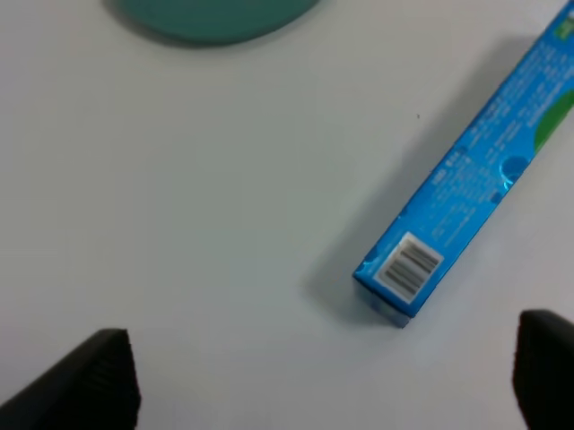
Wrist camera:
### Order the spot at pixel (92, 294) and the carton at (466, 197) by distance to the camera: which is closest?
the carton at (466, 197)

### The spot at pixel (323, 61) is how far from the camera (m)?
about 0.433 metres

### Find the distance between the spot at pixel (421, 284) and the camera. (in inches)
about 10.7 inches

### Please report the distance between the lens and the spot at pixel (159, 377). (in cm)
about 36.9 centimetres

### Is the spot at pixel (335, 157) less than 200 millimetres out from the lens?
no

